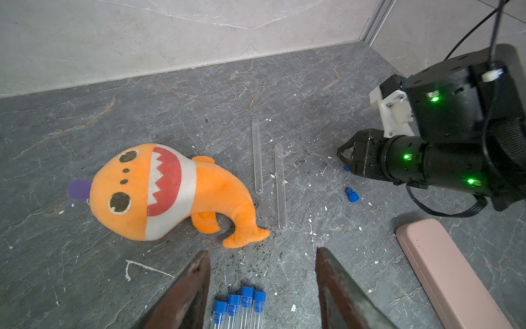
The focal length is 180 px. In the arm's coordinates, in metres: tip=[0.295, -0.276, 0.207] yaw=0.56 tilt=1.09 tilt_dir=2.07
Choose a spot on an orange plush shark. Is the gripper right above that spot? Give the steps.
Orange plush shark: at (159, 193)
Spot straight below the gripper: (246, 282)
Gap right in the image ≈ -0.113 m
Gap up in the image ≈ 0.080 m
Image right, in the arm's axes = (cos(yaw), sin(yaw)) = (cos(0.56), sin(0.56)) = (0.847, 0.531)
Image up, in the arm's axes = (-sin(yaw), cos(yaw)) = (-0.531, 0.847)
Move = gap right × image right + gap up × image up = -0.113 × (0.847, 0.531) + 0.080 × (-0.531, 0.847) = (-0.138, 0.008) m
New position = tip + move = (0.295, -0.276) + (-0.138, 0.008) = (0.157, -0.268) m
Distance to move = √((-0.138)² + 0.008²) = 0.138 m
Lined up (within 0.02 m)? 0.138 ≥ 0.02, so no
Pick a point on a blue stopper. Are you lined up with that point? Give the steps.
Blue stopper: at (247, 293)
Spot straight below the gripper: (246, 282)
Gap right in the image ≈ 0.000 m
Gap up in the image ≈ -0.012 m
Image right, in the arm's axes = (cos(yaw), sin(yaw)) = (cos(0.56), sin(0.56)) = (0.847, 0.531)
Image up, in the arm's axes = (-sin(yaw), cos(yaw)) = (-0.531, 0.847)
Move = gap right × image right + gap up × image up = 0.000 × (0.847, 0.531) + (-0.012) × (-0.531, 0.847) = (0.006, -0.010) m
New position = tip + move = (0.295, -0.276) + (0.006, -0.010) = (0.301, -0.286) m
Distance to move = √(0.006² + (-0.010)²) = 0.012 m
Lined up (within 0.02 m)? 0.012 < 0.02, so yes
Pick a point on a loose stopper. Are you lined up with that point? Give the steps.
Loose stopper: at (352, 195)
Spot straight below the gripper: (246, 282)
Gap right in the image ≈ 0.178 m
Gap up in the image ≈ 0.121 m
Image right, in the arm's axes = (cos(yaw), sin(yaw)) = (cos(0.56), sin(0.56)) = (0.847, 0.531)
Image up, in the arm's axes = (-sin(yaw), cos(yaw)) = (-0.531, 0.847)
Move = gap right × image right + gap up × image up = 0.178 × (0.847, 0.531) + 0.121 × (-0.531, 0.847) = (0.087, 0.197) m
New position = tip + move = (0.295, -0.276) + (0.087, 0.197) = (0.382, -0.079) m
Distance to move = √(0.087² + 0.197²) = 0.215 m
Lined up (within 0.02 m)? 0.215 ≥ 0.02, so no
